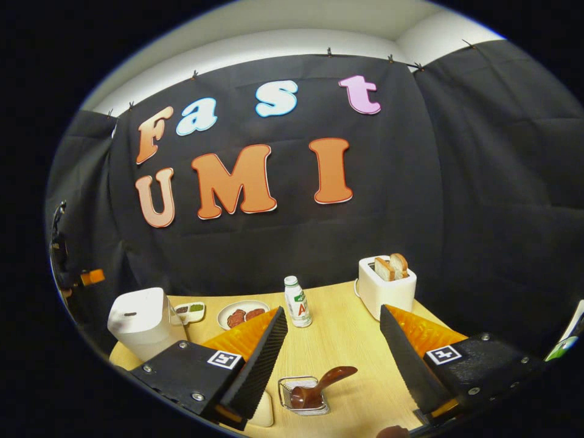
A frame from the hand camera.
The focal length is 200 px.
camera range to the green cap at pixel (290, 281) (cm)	50.4
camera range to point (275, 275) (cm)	84.3
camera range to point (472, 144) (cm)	50.3
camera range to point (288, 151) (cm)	76.2
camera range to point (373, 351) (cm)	33.4
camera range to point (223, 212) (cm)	80.6
